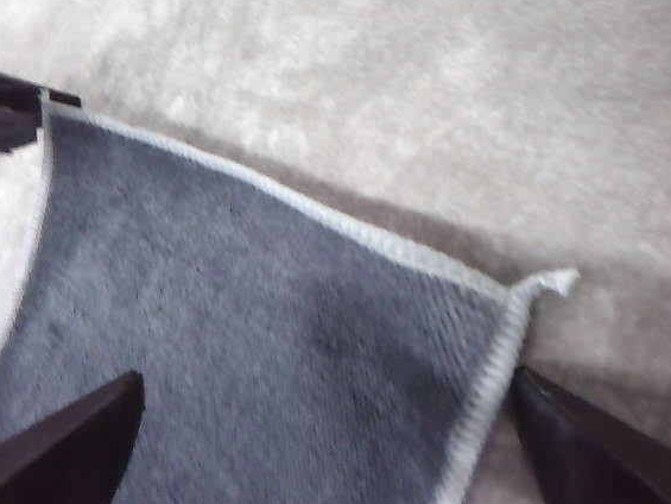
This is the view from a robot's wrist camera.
Report the point-to-point distance between the spot at x=305, y=139 and the spot at x=422, y=458. Answer in mm. Leave out the unit.
Answer:
112
Which has the larger distance to the camera, the spot at x=499, y=443 or the spot at x=366, y=94?
Answer:
spot at x=366, y=94
How far does the spot at x=297, y=354 lie from the point of view of this shot (mm)? Leave out the unit.
Answer:
168
From this vantage point, how far off is the spot at x=221, y=392 (mm)? Leave out the unit.
Answer:
184
Tell me how far into the scene the spot at x=156, y=0 sits, measured from the camera. Answer in mm. Leave out the unit.
Answer:
287
